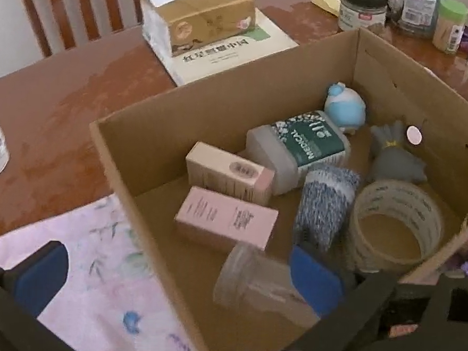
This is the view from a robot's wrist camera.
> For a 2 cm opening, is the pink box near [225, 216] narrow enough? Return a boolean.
false
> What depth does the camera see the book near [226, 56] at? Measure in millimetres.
504 mm
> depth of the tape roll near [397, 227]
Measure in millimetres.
323 mm
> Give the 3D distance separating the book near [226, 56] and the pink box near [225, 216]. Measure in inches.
10.0 in
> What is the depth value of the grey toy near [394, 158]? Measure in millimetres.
330 mm
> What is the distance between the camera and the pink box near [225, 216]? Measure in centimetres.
32.5 cm
